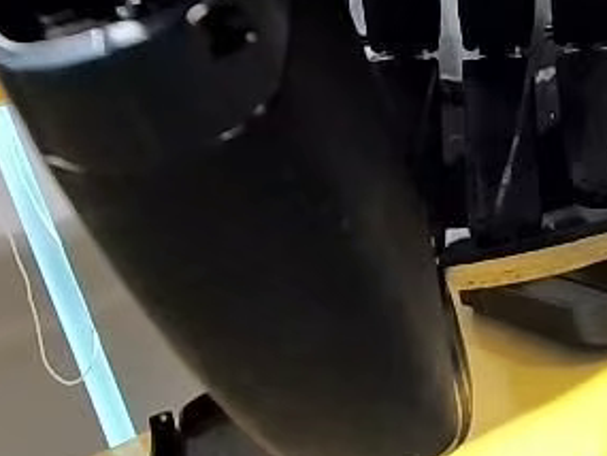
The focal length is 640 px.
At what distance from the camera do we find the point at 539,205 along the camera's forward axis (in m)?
0.120

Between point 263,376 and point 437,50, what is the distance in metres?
0.093

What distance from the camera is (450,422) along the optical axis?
0.096 meters

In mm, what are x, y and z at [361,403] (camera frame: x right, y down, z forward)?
(8, 22, 84)

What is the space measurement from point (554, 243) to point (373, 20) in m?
0.063

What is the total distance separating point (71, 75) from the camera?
0.056 m

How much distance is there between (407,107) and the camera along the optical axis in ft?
0.435

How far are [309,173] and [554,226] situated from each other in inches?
2.80

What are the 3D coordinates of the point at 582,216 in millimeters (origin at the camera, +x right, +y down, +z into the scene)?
(52, -2, 115)

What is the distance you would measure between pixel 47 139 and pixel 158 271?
16 millimetres

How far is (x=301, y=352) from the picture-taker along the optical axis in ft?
0.251

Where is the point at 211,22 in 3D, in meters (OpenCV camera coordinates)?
(-0.008, -0.017, 0.055)

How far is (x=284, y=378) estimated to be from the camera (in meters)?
0.080

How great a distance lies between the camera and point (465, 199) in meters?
0.122

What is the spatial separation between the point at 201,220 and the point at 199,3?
20mm

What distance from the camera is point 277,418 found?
8.7 cm

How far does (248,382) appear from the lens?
81mm
